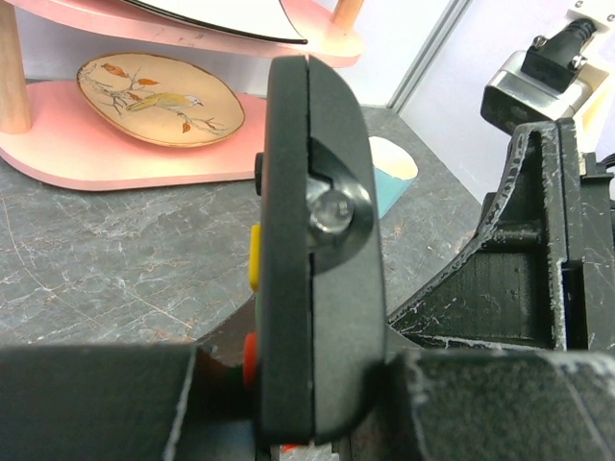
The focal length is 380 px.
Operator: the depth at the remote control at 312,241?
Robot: 2.0 in
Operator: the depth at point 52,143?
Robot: 15.4 in
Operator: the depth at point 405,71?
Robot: 33.8 in
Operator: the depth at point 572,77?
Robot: 6.4 in
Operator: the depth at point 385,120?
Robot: 33.1 in
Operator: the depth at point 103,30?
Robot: 11.2 in
